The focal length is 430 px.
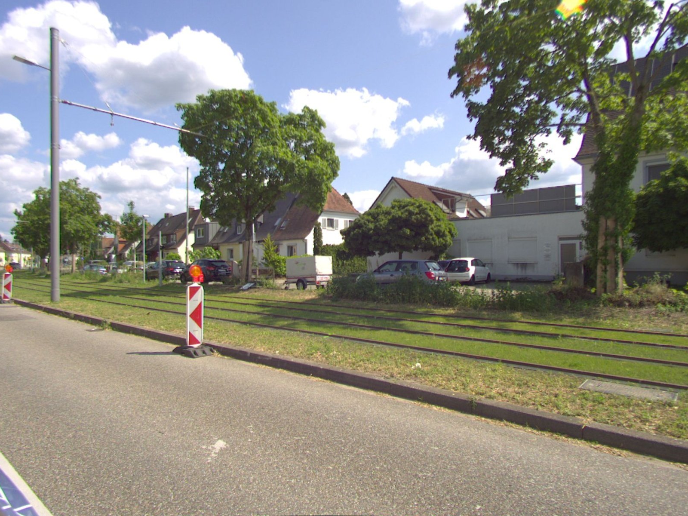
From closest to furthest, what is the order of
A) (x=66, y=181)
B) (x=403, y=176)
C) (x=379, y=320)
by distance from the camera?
(x=379, y=320), (x=403, y=176), (x=66, y=181)

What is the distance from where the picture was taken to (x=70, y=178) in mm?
49059

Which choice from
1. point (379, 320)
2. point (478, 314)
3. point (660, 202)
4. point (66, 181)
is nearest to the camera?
point (379, 320)

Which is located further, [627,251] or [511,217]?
[511,217]

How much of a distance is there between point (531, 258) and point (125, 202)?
30433mm

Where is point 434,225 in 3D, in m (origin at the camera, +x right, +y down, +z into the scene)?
(5.50, -1.96, 26.47)

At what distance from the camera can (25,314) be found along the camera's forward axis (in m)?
12.3

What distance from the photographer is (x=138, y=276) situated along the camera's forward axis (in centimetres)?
3141

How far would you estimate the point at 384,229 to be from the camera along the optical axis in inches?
1025

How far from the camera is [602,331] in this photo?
846 centimetres

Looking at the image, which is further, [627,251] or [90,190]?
[90,190]

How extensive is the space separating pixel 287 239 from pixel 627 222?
3263 cm

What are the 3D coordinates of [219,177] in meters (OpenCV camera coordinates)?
(-6.88, -4.32, 23.42)

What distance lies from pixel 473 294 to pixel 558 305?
2.36 meters

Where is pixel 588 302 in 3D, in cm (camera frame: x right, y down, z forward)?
(650, 117, 1169)

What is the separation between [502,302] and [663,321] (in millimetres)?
3923

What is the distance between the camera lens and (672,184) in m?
17.2

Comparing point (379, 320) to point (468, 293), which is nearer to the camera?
point (379, 320)

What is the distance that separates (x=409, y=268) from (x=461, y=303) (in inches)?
148

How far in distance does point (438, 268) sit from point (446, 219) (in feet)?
42.6

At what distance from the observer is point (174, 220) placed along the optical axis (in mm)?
70296

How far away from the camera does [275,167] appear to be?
22.3m

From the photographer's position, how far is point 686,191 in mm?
16869
